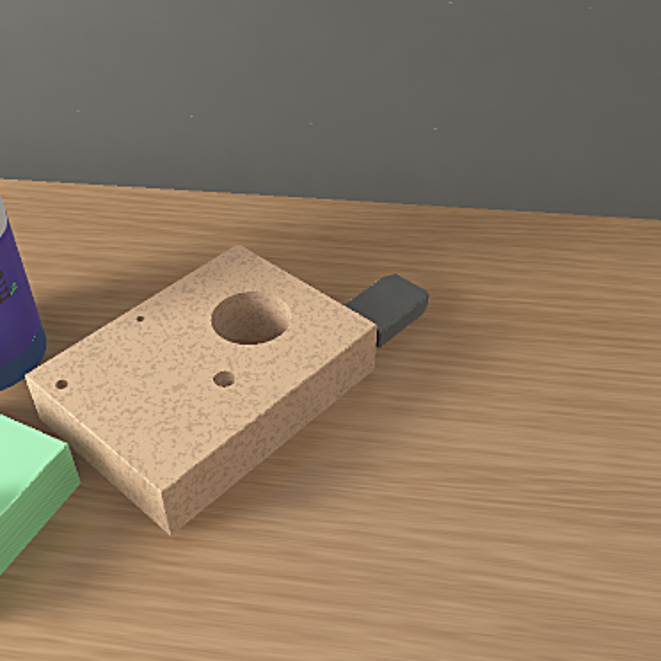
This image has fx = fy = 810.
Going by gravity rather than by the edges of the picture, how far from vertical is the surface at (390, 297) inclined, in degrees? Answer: 90°
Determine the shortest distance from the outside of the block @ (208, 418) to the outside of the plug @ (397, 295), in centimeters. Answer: 0.4 cm
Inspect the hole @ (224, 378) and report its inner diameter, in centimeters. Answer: 1.0 cm
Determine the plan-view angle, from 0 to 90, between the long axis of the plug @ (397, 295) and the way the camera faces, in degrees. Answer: 42°
